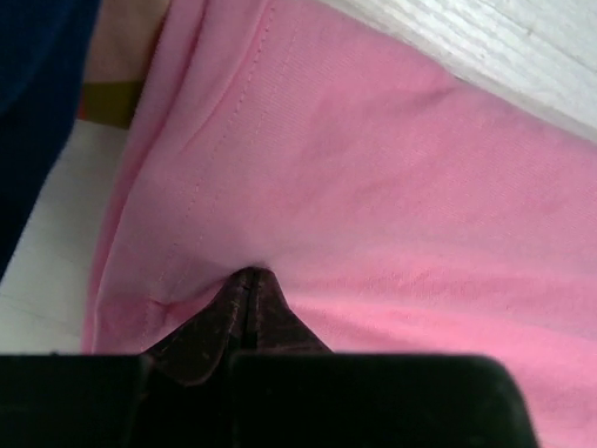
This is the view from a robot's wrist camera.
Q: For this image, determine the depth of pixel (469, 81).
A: 4.9 in
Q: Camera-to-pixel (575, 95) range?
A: 5.1 in
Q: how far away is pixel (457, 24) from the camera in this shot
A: 4.7 in
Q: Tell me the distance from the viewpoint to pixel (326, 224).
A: 5.5 in
